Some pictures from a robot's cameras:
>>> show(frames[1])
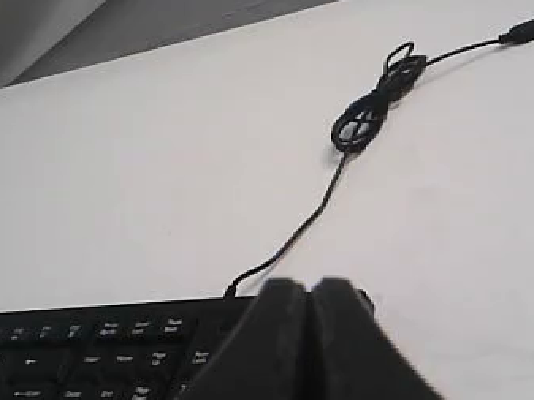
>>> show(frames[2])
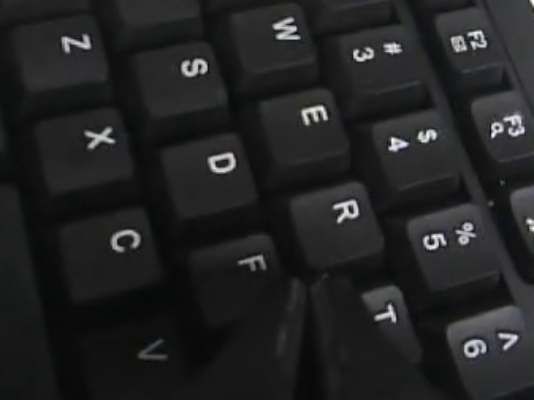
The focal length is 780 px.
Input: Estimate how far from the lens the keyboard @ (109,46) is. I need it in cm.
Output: 14.3
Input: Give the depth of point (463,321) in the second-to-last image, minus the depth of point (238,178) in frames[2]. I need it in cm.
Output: 20.4
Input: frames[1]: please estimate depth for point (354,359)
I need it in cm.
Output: 8.9
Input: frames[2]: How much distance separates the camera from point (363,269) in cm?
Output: 13.5
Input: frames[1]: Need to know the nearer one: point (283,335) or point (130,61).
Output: point (283,335)
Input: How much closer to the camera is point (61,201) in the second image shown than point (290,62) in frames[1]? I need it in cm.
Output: 48.3
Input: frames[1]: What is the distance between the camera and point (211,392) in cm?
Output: 8.2
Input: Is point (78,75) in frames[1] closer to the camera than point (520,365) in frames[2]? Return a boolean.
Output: false
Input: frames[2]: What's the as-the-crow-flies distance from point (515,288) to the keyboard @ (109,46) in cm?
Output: 8.5
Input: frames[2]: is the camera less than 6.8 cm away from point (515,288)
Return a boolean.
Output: false
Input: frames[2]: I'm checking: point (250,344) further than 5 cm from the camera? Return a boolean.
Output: true
